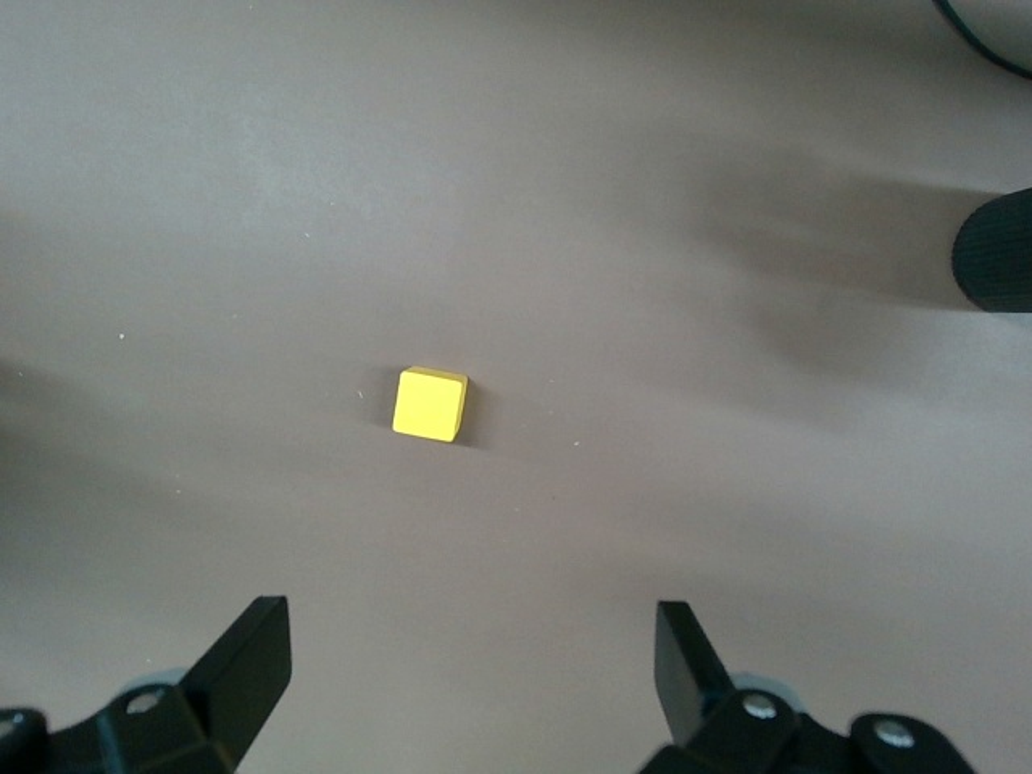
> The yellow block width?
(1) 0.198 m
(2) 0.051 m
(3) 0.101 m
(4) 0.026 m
2
